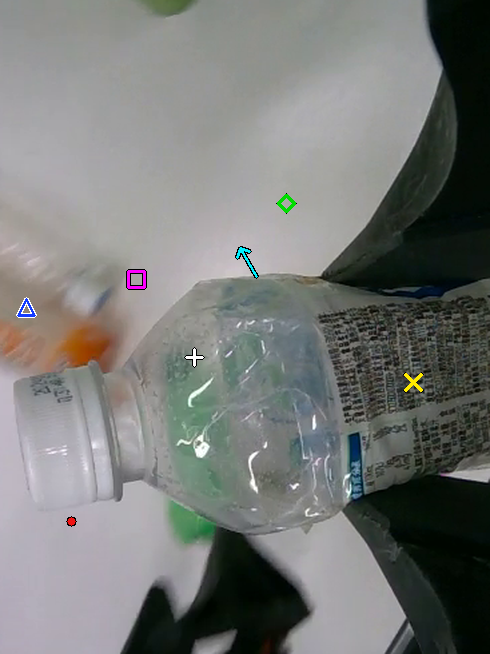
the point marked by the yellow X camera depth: 10.8 cm
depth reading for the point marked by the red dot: 49.2 cm
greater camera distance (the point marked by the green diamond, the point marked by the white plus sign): the point marked by the green diamond
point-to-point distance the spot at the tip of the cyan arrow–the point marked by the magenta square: 8.9 cm
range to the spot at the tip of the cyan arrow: 42.1 cm
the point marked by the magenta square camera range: 43.6 cm
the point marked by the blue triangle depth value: 41.8 cm
